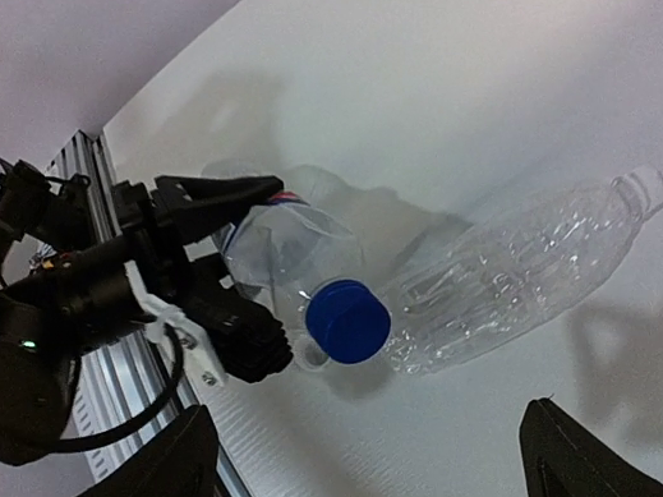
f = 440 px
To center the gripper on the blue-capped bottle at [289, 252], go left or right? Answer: Left, no doubt.
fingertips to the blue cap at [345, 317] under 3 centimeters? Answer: No.
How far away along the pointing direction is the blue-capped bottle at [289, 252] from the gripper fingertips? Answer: 11.7 centimeters along the approach axis.
